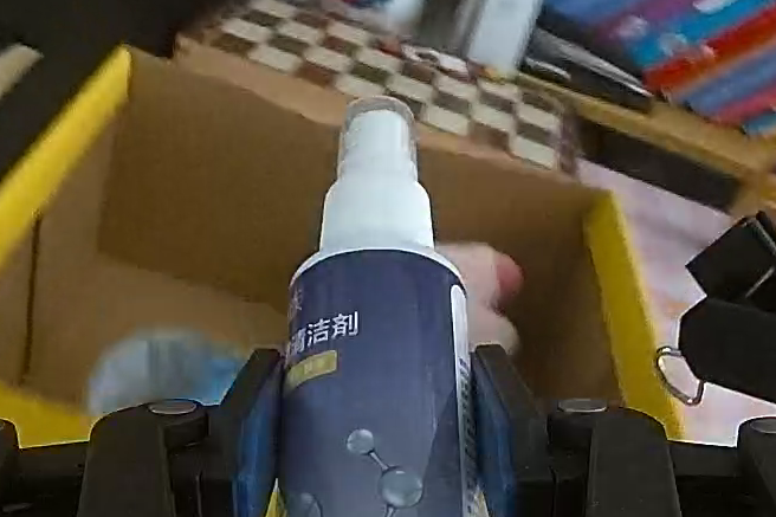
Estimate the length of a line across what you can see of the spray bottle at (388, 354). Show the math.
Actual size ≈ 2.9 cm
Opposite edges: (283, 351), (471, 357)
Size in pixels = √((471 - 283)² + (357 - 351)²) = 188 px
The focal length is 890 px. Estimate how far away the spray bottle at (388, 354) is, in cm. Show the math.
Distance = focal length × actual size / size in pixels = 890 × 2.9 / 188 = 13.7 cm
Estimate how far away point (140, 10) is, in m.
0.602
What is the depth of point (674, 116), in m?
0.752
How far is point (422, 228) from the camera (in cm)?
15.4
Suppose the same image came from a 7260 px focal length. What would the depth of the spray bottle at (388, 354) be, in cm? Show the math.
Distance = focal length × actual size / size in pixels = 7260 × 2.9 / 188 = 112.0 cm
